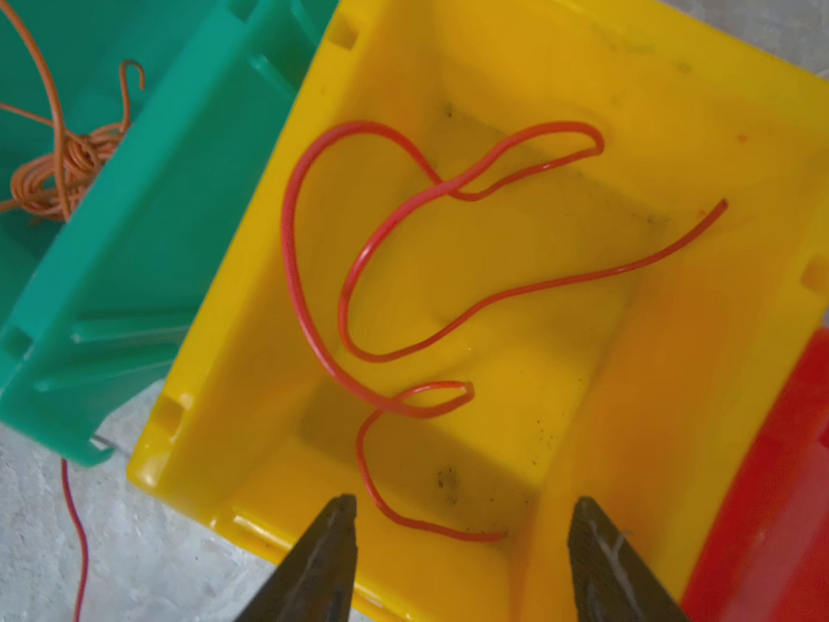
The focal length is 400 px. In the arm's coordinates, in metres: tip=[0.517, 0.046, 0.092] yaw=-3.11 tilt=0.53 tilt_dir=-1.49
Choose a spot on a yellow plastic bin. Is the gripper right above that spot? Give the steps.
Yellow plastic bin: pixel (645, 53)
Going straight down, the gripper lands at: (465, 433)
Error right in the picture ≈ 0.041 m
Error up in the picture ≈ 0.099 m
Picture right, in the arm's axes = (cos(yaw), sin(yaw)) = (cos(-3.11), sin(-3.11)) = (-1.000, -0.032)
Picture up, in the arm's axes = (-sin(yaw), cos(yaw)) = (0.032, -1.000)
Move = error right × picture right + error up × picture up = 0.041 × (-1.000, -0.032) + 0.099 × (0.032, -1.000) = (-0.038, -0.100) m
Goal = tip + move = (0.517, 0.046) + (-0.038, -0.100) = (0.479, -0.054) m
Length of the move = √((-0.038)² + (-0.100)²) = 0.107 m
Lined up (within 0.02 m)? 0.107 ≥ 0.02, so no
